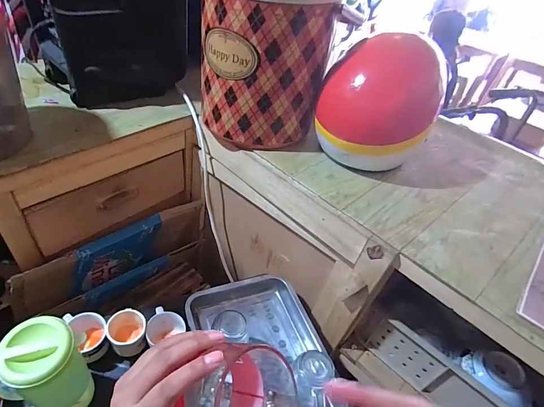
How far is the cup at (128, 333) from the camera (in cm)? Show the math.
Endpoints: (127, 308), (127, 358)
True size ≈ 10.0 cm
Apparent size = 358 - 308 = 50 px
Focal length ≈ 340 px
Depth = focal length · true size / apparent size = 340 · 10.0 / 50 = 68.0 cm
